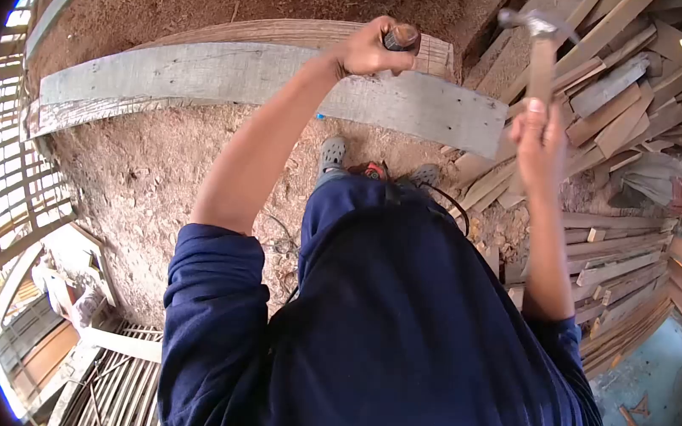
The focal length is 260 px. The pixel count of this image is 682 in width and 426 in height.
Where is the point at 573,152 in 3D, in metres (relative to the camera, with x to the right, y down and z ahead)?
(1.157, -0.305, 0.897)

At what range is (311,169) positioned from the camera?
4.453ft

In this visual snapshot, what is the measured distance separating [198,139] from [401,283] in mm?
1418

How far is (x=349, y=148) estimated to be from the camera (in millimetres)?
1287

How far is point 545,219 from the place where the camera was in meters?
0.26

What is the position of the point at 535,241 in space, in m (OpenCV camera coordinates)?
(0.259, 0.039, 0.278)

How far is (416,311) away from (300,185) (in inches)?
48.84

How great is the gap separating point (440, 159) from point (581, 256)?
1.64 metres

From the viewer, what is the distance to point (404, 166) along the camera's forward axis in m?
1.33

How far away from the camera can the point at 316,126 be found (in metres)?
1.22

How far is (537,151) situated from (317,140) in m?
1.12

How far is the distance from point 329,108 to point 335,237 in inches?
8.36

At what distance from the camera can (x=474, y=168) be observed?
4.172 feet

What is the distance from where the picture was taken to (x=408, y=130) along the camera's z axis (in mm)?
414

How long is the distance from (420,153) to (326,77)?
1.10 m

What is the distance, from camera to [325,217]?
1.433ft

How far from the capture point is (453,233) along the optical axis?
1.088 feet

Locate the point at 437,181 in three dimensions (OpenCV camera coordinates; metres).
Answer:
(0.511, -0.170, 1.321)
